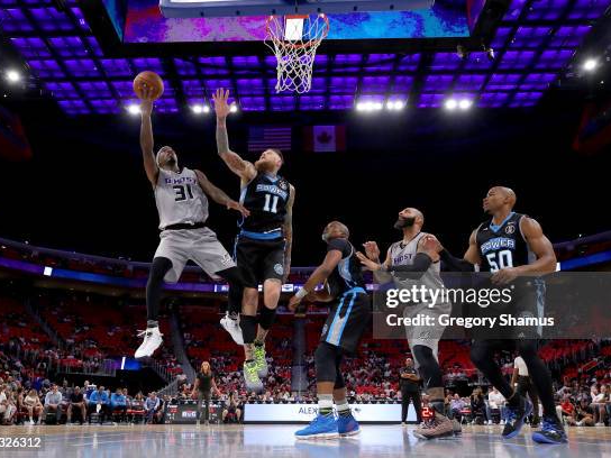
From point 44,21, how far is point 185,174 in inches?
622

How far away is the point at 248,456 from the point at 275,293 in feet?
7.62

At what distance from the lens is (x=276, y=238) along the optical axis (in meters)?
5.57

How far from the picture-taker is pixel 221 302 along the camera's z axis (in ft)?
118

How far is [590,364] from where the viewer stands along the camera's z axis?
858 inches

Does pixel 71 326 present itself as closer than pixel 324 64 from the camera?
No

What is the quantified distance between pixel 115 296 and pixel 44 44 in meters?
18.7

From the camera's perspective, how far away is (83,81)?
71.6 ft

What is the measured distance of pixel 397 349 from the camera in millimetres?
30297

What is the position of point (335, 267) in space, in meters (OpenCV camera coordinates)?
(0.28, 0.36, 5.33)

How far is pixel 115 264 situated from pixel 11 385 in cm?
1685

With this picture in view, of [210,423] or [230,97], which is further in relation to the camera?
[230,97]

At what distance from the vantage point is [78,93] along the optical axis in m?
22.9

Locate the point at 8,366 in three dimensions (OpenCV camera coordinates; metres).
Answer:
(-11.09, 5.14, 21.38)

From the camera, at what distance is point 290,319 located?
33854 millimetres

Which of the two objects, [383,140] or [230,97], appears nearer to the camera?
[230,97]

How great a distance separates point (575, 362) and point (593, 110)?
413 inches

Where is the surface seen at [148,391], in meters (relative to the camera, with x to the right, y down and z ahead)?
(-7.05, 7.31, 25.73)

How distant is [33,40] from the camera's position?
19.5 m

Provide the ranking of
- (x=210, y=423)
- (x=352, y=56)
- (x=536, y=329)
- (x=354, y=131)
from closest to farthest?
(x=536, y=329) < (x=210, y=423) < (x=352, y=56) < (x=354, y=131)

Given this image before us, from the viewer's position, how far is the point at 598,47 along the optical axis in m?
19.7

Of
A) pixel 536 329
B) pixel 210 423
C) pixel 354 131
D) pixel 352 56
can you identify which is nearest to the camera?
pixel 536 329

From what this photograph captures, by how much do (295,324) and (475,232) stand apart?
2843 cm
